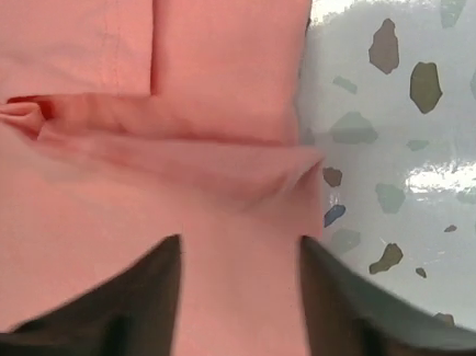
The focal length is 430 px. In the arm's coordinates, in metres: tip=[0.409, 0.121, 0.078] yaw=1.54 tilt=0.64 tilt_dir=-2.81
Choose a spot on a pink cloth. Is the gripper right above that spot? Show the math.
Pink cloth: pixel (89, 79)
Spot straight below the gripper: (269, 203)
Error right in the picture: about -0.089 m
Error up in the picture: about 0.055 m
Picture right, in the arm's axes = (cos(yaw), sin(yaw)) = (cos(1.54), sin(1.54)) = (0.031, 1.000)
Picture up, in the arm's axes = (-sin(yaw), cos(yaw)) = (-1.000, 0.031)
Move = error right * picture right + error up * picture up = -0.089 * (0.031, 1.000) + 0.055 * (-1.000, 0.031) = (-0.058, -0.087) m
Goal = tip + move = (0.409, 0.121) + (-0.058, -0.087) = (0.351, 0.034) m
Length of the move = sqrt((-0.058)^2 + (-0.087)^2) = 0.105 m
Lined up (within 0.02 m)? 0.105 >= 0.02, so no
